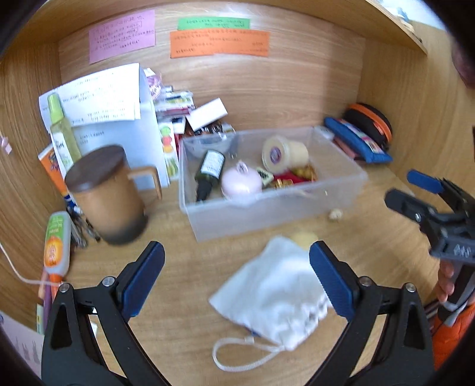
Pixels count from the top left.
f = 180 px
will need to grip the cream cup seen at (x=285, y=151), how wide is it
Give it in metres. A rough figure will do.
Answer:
0.06m
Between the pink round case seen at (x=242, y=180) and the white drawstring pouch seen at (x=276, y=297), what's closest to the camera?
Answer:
the white drawstring pouch
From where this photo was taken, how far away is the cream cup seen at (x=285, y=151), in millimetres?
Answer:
281mm
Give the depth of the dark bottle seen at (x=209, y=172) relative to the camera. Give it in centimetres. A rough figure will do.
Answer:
27cm
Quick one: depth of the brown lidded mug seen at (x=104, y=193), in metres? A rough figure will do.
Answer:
0.16m
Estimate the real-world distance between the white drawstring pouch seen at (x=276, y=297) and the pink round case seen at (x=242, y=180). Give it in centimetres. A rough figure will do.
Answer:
17cm
